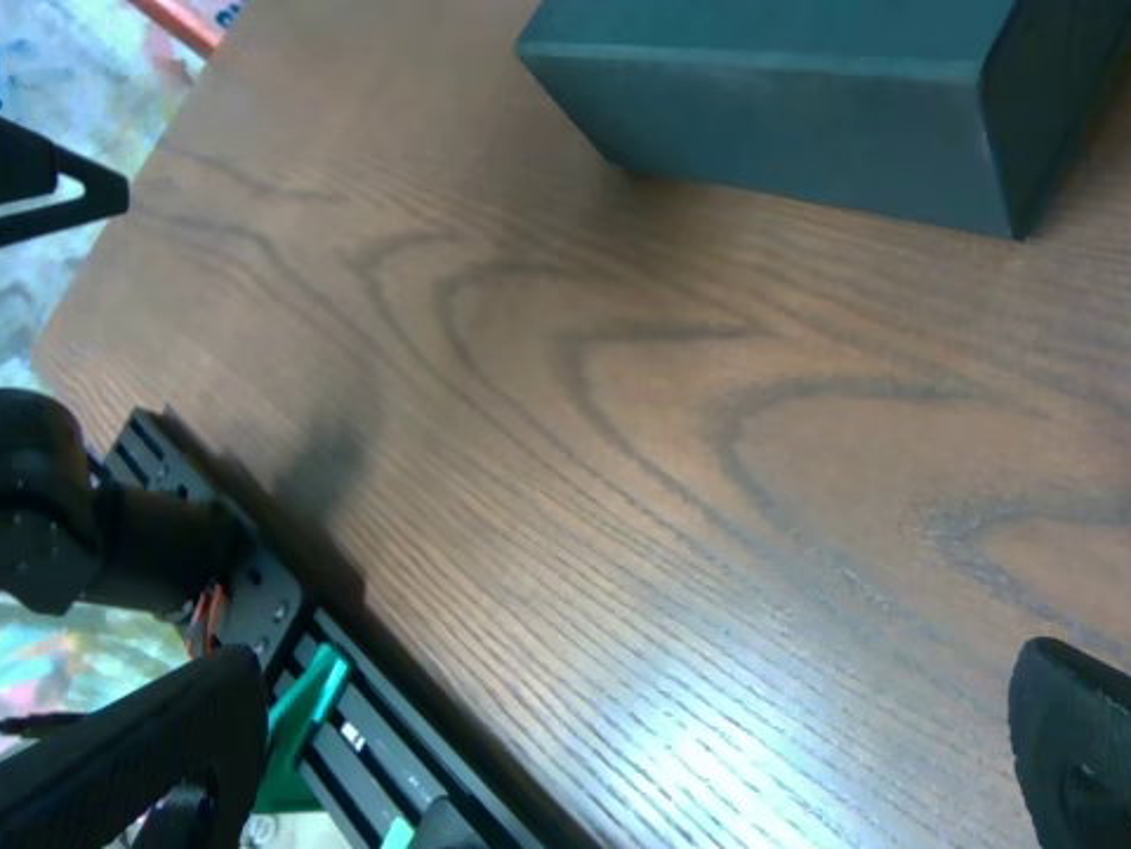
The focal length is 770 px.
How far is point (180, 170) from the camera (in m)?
0.737
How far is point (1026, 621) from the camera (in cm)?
22.5
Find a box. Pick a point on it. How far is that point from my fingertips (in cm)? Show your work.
Where the fingertips would meet: pixel (625, 702), depth ≈ 9.5 cm
Box: pixel (894, 107), depth ≈ 22.5 cm
Forward = object depth − fingertip depth = 22.5 − 9.5 = 13.0 cm
Right of the fingertips ≈ 7.9 cm
Down from the fingertips ≈ -12.8 cm
Distance = √(forward² + right² + down²) = √(13.0² + 7.9² + (-12.8)²) = 19.9 cm
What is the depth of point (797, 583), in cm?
26.6
